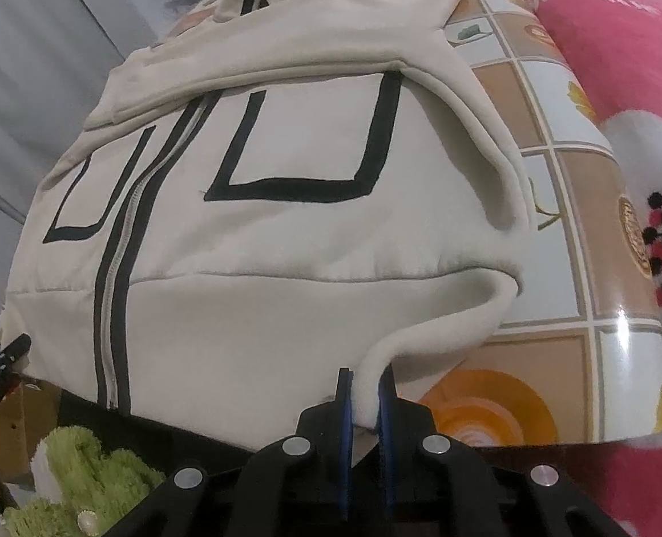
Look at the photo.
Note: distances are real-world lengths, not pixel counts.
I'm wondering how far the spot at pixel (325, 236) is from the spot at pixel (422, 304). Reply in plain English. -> approx 6.0 cm
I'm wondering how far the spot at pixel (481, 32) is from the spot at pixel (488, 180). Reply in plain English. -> approx 17.5 cm
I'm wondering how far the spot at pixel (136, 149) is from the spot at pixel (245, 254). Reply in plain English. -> approx 21.0 cm
